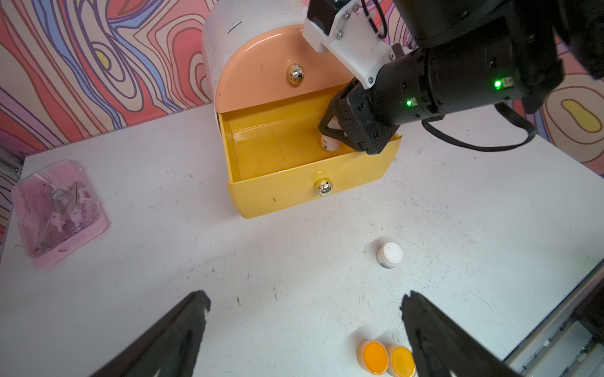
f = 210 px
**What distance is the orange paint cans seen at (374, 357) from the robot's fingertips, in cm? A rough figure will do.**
24

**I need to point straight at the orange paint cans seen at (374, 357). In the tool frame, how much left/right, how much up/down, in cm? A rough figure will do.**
right by 9; down by 21

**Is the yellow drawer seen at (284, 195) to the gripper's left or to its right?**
left

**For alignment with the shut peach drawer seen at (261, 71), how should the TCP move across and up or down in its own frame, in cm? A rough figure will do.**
left by 5; up by 9

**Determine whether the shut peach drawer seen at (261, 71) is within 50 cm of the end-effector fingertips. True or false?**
True

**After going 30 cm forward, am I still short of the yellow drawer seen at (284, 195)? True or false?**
False

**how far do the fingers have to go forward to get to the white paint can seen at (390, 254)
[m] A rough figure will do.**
0.18

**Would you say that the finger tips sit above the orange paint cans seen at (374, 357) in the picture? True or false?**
True

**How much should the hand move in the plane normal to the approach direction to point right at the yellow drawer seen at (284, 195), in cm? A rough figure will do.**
left by 2; down by 5

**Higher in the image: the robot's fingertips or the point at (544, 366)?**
The robot's fingertips

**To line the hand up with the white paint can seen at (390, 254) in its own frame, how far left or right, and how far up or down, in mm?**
right by 135; down by 151

